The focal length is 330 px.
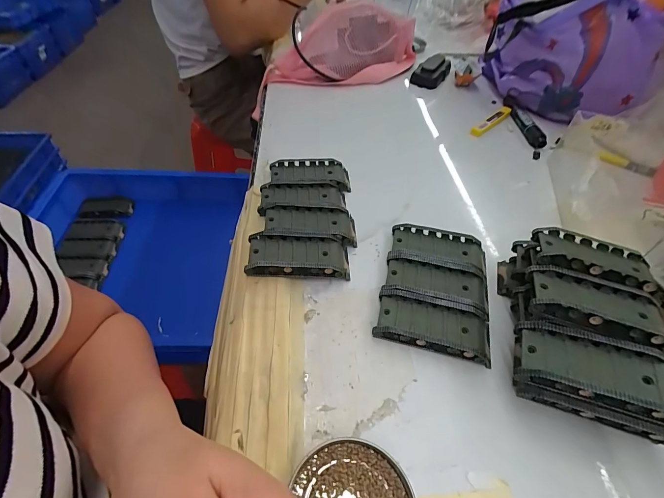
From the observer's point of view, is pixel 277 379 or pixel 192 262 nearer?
pixel 277 379

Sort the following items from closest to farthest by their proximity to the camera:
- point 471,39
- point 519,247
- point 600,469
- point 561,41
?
point 600,469, point 519,247, point 561,41, point 471,39

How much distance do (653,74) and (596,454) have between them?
539 mm

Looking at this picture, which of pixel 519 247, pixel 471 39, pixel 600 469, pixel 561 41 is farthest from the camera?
pixel 471 39

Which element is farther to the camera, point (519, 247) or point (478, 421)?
point (519, 247)

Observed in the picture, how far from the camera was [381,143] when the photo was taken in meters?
0.753

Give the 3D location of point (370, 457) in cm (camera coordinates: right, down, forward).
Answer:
(2.6, 14.1, 21.7)

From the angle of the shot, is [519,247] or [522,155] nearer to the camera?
[519,247]

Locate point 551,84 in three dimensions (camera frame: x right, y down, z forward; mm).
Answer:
(338, -252, 527)

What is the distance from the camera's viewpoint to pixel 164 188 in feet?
2.257

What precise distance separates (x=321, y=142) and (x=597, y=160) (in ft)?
1.685

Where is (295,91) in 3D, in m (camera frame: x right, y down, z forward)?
(-0.069, -0.292, 0.621)

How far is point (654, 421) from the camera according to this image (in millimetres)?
204

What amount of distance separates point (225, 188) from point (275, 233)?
40.4cm

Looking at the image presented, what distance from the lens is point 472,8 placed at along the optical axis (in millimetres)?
799

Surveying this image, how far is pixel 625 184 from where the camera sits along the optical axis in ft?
1.530

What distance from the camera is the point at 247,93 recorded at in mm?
825

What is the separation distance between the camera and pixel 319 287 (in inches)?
12.24

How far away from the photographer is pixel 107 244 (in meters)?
0.606

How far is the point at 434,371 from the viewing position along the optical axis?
0.873ft

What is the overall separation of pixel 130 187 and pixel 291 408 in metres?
0.648

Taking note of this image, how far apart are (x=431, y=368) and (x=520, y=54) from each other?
1.778 ft

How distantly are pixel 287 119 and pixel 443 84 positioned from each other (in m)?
0.311
